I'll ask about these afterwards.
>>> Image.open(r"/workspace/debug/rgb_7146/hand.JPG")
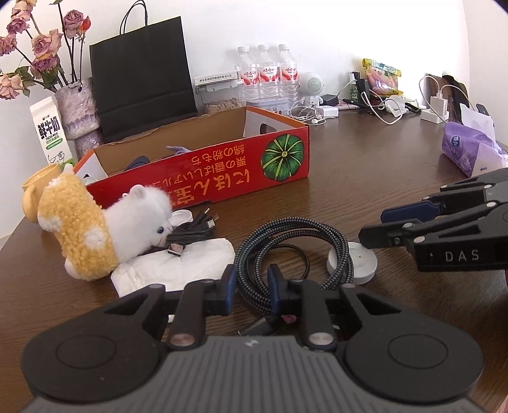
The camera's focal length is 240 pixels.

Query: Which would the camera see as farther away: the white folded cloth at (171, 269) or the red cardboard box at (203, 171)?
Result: The red cardboard box
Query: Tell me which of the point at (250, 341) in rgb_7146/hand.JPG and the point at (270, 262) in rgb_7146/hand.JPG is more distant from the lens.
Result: The point at (270, 262) in rgb_7146/hand.JPG
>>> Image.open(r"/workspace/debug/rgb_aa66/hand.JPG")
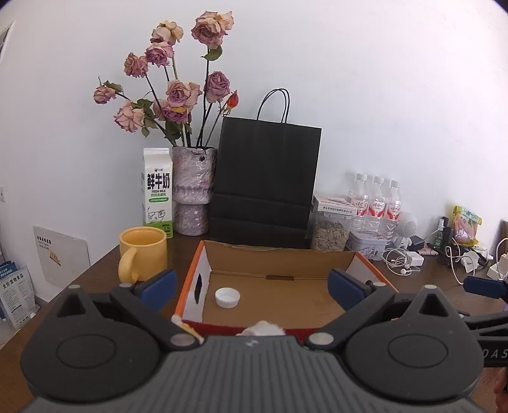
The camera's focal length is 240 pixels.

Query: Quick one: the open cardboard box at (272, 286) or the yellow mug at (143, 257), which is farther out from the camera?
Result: The open cardboard box
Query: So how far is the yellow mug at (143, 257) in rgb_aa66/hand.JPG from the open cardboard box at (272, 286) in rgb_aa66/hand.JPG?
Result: 253 mm
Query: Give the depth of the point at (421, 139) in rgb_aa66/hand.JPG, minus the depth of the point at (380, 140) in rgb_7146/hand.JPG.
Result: 211 mm
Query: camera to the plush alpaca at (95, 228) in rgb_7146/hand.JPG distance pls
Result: 171 mm
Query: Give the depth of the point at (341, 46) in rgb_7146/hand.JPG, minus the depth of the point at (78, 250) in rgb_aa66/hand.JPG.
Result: -171 mm
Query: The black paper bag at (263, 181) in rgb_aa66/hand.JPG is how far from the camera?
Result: 595 mm
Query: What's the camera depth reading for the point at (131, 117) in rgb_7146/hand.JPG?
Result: 511 mm
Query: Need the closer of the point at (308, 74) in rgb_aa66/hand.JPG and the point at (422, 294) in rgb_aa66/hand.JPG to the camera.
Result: The point at (422, 294) in rgb_aa66/hand.JPG
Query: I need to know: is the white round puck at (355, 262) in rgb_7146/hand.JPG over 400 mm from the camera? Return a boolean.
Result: False
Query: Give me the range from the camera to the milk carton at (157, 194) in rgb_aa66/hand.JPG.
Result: 557 mm
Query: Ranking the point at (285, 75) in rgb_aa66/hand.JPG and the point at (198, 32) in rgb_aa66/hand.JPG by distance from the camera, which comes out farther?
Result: The point at (285, 75) in rgb_aa66/hand.JPG
